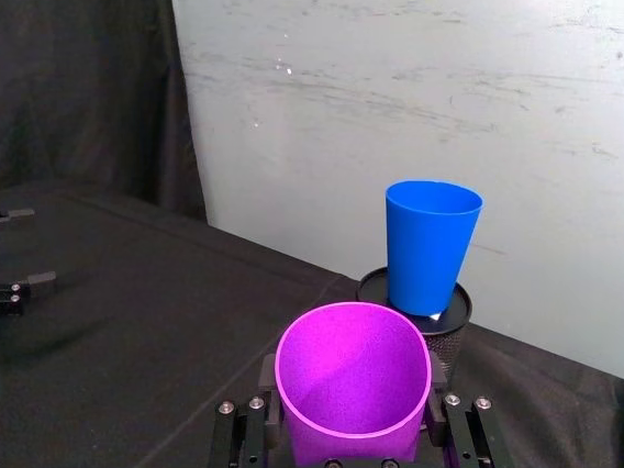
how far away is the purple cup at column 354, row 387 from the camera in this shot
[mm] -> Roughly 173 mm.
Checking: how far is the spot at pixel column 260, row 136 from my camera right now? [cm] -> I'd estimate 89.6 cm.
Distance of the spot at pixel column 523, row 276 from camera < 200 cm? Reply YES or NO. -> YES.
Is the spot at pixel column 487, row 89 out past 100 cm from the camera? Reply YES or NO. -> NO.
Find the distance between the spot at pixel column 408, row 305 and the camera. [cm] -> It's 30.5 cm away.
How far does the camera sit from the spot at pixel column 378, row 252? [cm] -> Roughly 82.9 cm from the viewpoint.
